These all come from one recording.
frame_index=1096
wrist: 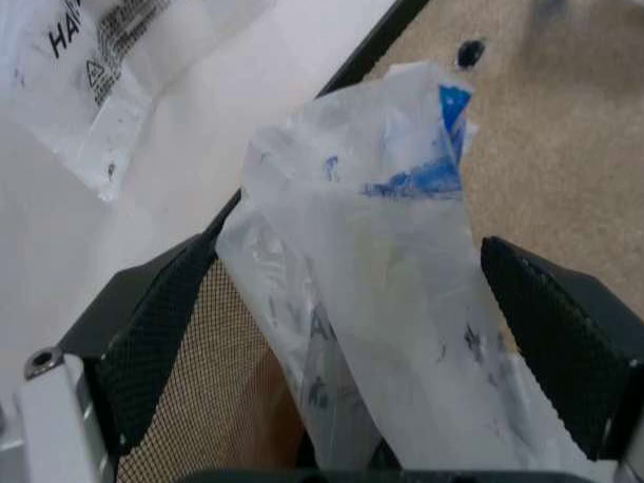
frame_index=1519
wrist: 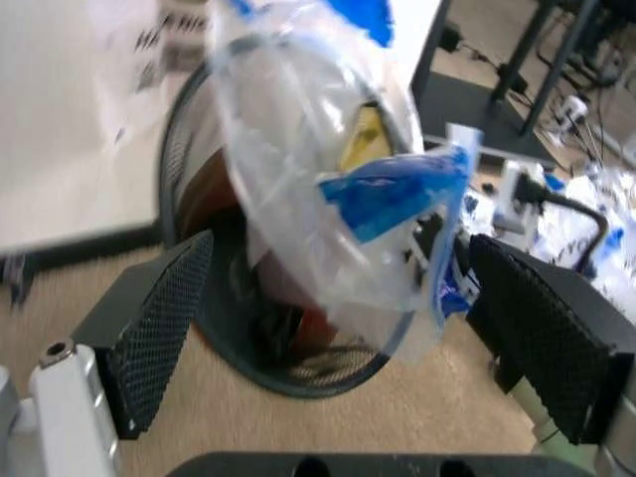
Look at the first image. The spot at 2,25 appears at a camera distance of 27.1 centimeters.
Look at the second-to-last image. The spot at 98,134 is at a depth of 35.9 centimeters.
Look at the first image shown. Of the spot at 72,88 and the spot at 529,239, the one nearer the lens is the spot at 72,88.
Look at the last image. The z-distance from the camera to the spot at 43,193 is 47.8 centimeters.
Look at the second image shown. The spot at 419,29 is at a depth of 68.7 centimeters.
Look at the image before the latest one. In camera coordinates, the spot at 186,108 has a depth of 45.4 centimeters.
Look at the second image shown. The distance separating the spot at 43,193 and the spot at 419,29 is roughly 72.1 centimeters.
